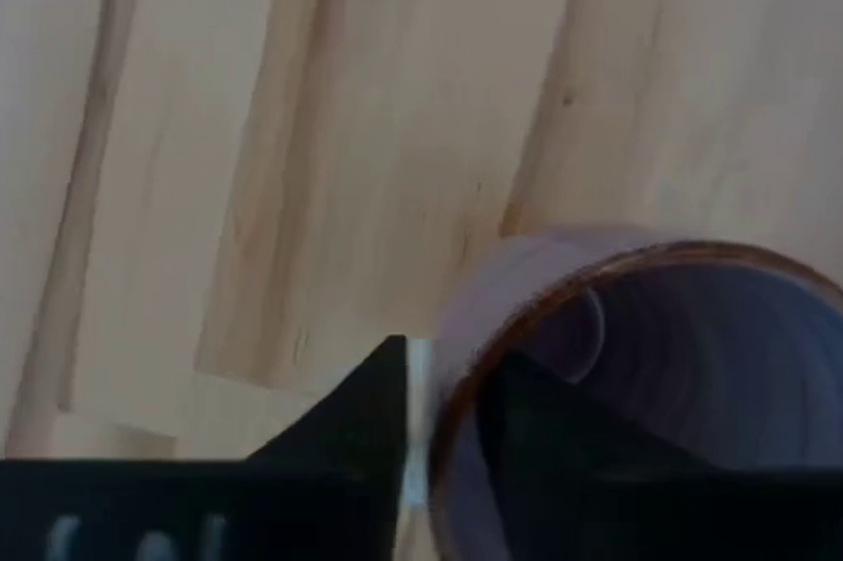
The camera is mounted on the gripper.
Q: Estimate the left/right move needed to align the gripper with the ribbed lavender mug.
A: right: 67 millimetres
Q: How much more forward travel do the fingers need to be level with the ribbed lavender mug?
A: ~24 millimetres
